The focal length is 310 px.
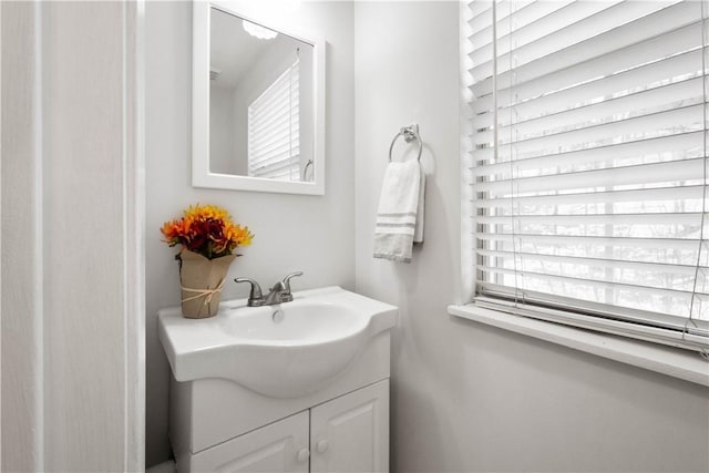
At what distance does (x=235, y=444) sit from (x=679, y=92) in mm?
1247

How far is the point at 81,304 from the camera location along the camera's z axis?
0.72 ft

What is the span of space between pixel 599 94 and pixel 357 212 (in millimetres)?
933

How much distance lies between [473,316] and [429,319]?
21 centimetres

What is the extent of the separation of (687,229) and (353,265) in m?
1.07

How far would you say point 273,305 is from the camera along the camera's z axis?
1.10m

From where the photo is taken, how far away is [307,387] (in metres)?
0.81

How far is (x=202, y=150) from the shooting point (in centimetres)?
105

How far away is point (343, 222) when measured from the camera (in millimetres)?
1407

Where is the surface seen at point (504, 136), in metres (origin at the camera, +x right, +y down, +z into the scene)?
(0.44, -0.30, 0.91)

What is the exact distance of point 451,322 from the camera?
1.02 m

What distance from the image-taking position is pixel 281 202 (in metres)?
1.23

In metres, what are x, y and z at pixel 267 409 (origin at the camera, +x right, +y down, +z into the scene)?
(-0.23, 0.45, 0.80)

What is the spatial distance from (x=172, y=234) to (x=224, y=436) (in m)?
0.56

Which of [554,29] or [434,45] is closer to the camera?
[554,29]

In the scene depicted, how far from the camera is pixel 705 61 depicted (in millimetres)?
590

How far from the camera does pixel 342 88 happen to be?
4.61ft

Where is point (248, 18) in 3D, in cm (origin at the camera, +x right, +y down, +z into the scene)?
(-40, -82, 115)

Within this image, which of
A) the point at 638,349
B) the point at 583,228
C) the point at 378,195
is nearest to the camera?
the point at 638,349

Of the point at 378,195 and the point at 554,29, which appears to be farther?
the point at 378,195

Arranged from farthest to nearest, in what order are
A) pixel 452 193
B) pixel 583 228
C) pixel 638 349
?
pixel 452 193 > pixel 583 228 > pixel 638 349

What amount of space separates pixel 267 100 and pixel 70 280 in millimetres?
1174
